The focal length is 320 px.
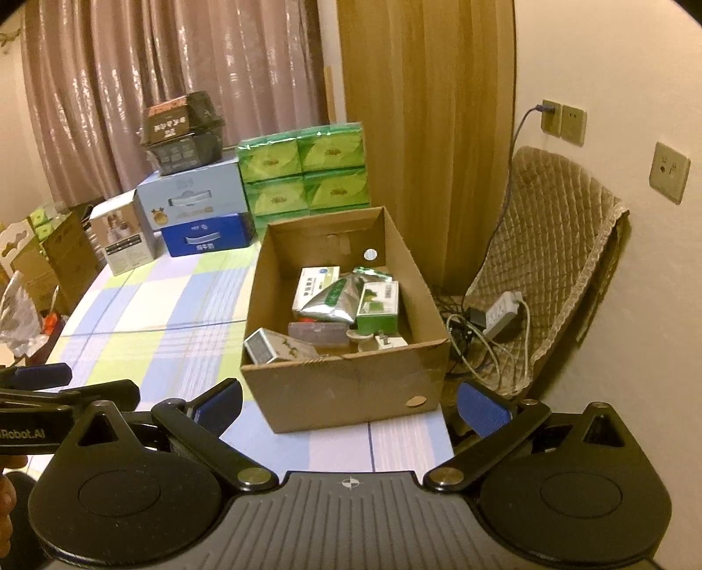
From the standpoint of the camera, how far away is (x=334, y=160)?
2.066 feet

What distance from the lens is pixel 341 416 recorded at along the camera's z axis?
1.234 ft

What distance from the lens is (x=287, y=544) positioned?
4.0cm

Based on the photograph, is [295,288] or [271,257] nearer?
[271,257]

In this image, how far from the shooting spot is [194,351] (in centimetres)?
51.9

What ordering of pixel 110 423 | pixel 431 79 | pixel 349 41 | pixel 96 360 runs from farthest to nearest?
pixel 431 79 > pixel 349 41 > pixel 96 360 > pixel 110 423

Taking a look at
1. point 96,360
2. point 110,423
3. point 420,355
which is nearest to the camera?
point 110,423

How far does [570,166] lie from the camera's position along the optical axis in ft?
1.86

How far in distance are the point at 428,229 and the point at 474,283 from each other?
231 mm

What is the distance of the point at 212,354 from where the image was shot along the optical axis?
1.683 feet

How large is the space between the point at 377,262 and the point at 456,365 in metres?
0.39

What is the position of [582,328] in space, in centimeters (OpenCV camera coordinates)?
(57.4, 6.0, 65.9)

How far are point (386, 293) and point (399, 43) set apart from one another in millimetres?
671

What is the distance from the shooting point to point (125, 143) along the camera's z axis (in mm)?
1343

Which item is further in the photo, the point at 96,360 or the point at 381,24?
the point at 381,24

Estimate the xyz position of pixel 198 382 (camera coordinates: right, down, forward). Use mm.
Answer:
(-235, 124, 465)

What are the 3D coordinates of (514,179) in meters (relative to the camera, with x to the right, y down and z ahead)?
(0.459, -0.343, 0.783)

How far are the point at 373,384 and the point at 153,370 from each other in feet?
1.29

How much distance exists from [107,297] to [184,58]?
130.4 centimetres

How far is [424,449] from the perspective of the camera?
14.00 inches

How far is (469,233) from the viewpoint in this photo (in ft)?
3.41

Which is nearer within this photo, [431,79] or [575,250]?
[575,250]

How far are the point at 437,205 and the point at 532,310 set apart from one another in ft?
1.41
